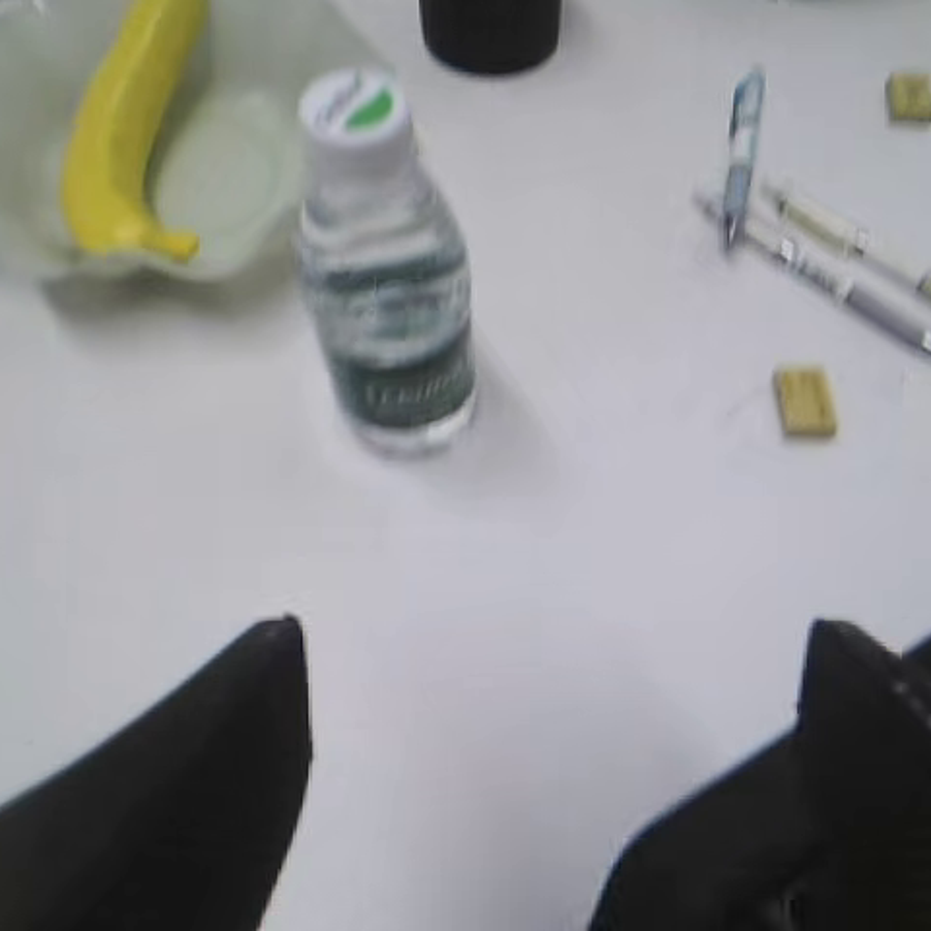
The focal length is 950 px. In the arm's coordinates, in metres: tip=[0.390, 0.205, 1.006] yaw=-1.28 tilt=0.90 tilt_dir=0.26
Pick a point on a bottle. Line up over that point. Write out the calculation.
Bottle: at (385, 291)
Going straight down, the gripper lands at: (508, 879)
Offset right in the image ≈ -0.046 m
Offset up in the image ≈ 0.158 m
Image right, in the arm's axes = (cos(yaw), sin(yaw)) = (cos(-1.28), sin(-1.28)) = (0.287, -0.958)
Image up, in the arm's axes = (-sin(yaw), cos(yaw)) = (0.958, 0.287)
Move = offset right · image right + offset up · image up = -0.046 · (0.287, -0.958) + 0.158 · (0.958, 0.287) = (0.138, 0.089) m
Target = tip + move = (0.390, 0.205) + (0.138, 0.089) = (0.528, 0.294) m
Distance to move = √(0.138² + 0.089²) = 0.164 m
Already lined up (within 0.02 m)? 0.164 ≥ 0.02, so no
